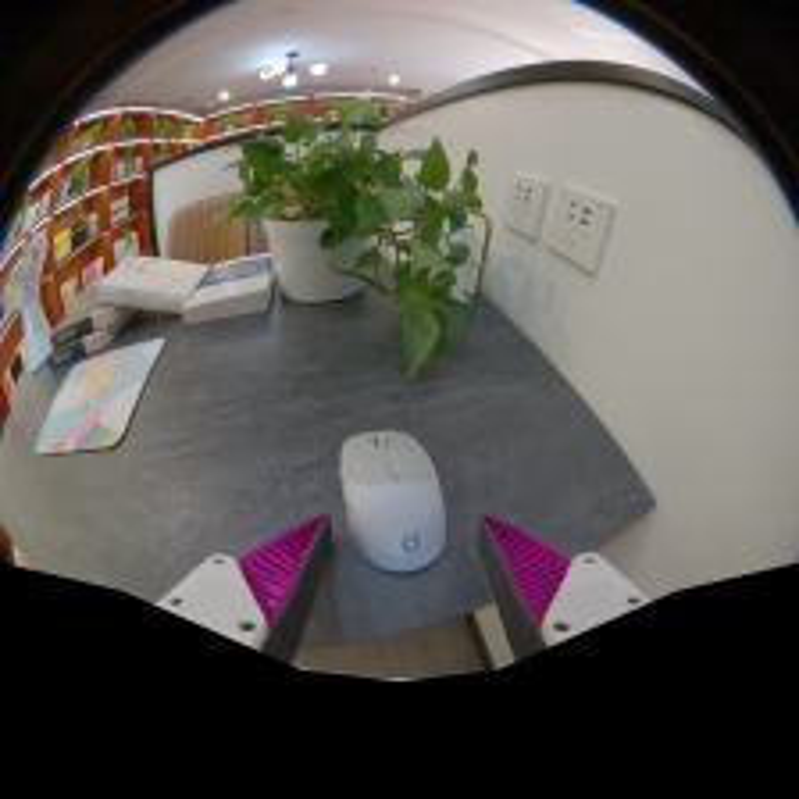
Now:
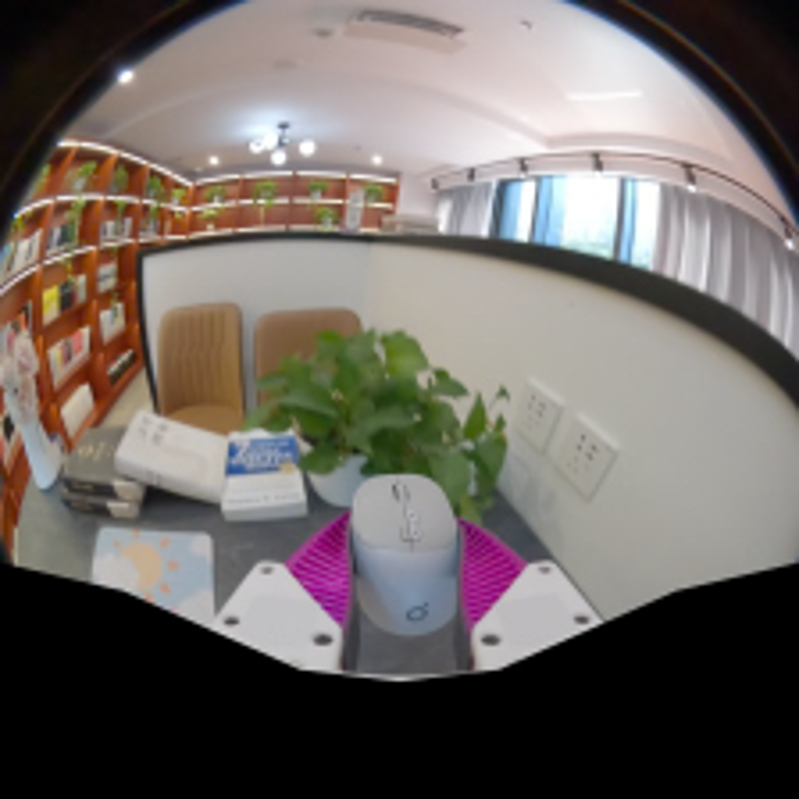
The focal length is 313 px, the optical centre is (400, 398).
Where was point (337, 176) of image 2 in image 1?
[353, 95]
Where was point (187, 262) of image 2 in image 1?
[195, 165]
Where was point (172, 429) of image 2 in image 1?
[157, 263]
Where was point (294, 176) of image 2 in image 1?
[309, 99]
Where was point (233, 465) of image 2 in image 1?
[207, 281]
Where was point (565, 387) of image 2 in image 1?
[548, 166]
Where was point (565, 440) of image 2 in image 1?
[556, 215]
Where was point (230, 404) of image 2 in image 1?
hidden
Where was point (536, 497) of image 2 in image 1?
[534, 297]
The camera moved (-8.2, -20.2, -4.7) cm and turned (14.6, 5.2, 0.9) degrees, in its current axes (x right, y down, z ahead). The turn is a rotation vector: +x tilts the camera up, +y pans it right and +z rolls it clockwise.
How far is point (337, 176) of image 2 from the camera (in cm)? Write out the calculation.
In image 1: (353, 95)
Lens distortion: too large to triangulate
Depth by eye ≈ 355.4 cm
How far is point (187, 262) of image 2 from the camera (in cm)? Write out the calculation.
In image 1: (195, 165)
Lens distortion: too large to triangulate
Depth by eye ≈ 103.6 cm
